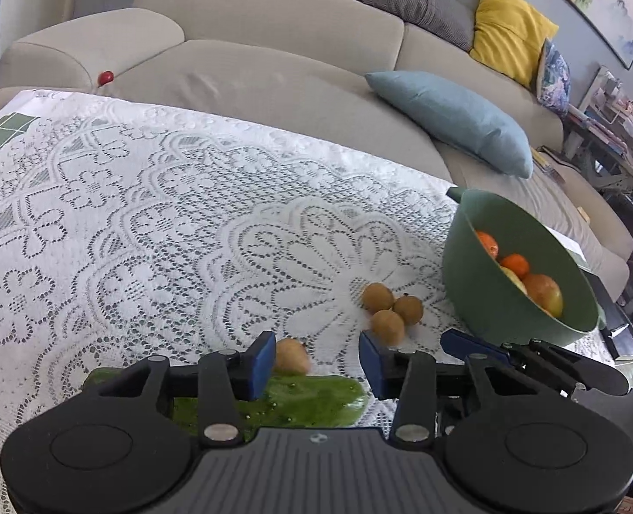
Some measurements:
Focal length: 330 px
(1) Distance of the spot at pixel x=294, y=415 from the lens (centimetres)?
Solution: 14.5cm.
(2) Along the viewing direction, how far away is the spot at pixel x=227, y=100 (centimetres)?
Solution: 48.0cm.
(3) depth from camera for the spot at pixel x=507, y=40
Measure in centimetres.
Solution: 95.1cm.
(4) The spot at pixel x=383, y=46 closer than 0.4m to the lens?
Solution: No.
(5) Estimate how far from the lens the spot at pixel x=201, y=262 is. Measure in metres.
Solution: 0.236m.
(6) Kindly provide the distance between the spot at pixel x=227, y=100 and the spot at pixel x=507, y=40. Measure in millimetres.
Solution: 1231mm.
